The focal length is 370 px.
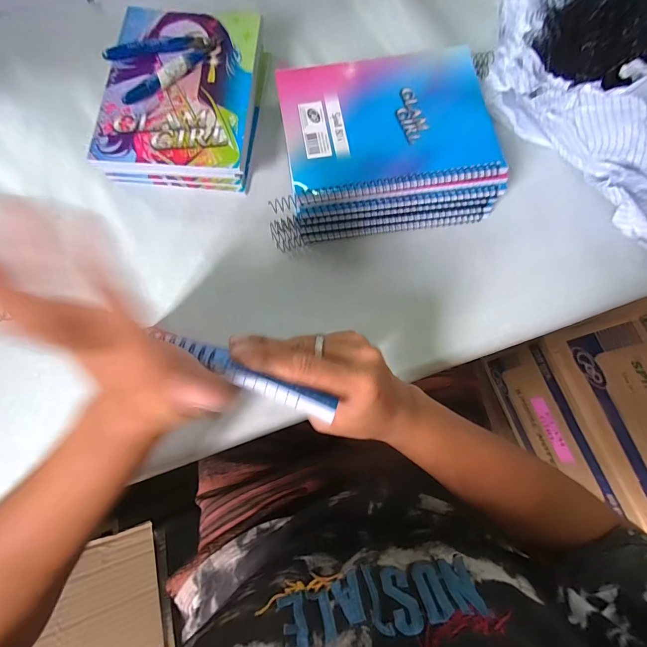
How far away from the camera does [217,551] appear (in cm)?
39.1

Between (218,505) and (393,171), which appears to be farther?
(218,505)

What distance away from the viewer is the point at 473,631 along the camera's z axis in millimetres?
199

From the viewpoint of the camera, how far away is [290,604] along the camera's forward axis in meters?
0.235

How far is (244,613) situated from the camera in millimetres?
241

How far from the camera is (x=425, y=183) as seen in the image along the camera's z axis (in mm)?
342

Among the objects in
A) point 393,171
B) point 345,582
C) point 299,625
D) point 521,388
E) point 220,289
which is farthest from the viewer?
point 521,388

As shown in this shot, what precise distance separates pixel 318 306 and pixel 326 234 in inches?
2.91

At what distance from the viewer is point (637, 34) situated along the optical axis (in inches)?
13.96

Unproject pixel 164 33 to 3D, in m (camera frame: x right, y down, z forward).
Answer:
(-0.169, -0.307, 0.394)

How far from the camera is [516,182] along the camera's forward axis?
40.7cm

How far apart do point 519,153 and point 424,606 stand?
0.436 metres

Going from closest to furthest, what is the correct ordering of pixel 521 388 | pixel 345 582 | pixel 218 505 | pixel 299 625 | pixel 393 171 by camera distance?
pixel 299 625, pixel 345 582, pixel 393 171, pixel 218 505, pixel 521 388

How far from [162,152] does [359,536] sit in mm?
400

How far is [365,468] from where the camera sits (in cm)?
41.1

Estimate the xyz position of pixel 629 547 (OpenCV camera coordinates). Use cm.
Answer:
(20.8, 15.2, 25.3)

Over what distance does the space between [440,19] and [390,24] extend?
6.1 centimetres

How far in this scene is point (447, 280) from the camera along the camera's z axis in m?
0.372

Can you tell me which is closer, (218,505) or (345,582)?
(345,582)

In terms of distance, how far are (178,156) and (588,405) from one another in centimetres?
74.8

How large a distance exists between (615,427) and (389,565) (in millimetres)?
565

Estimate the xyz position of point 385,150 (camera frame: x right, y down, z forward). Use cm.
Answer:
(5.8, -16.2, 34.8)
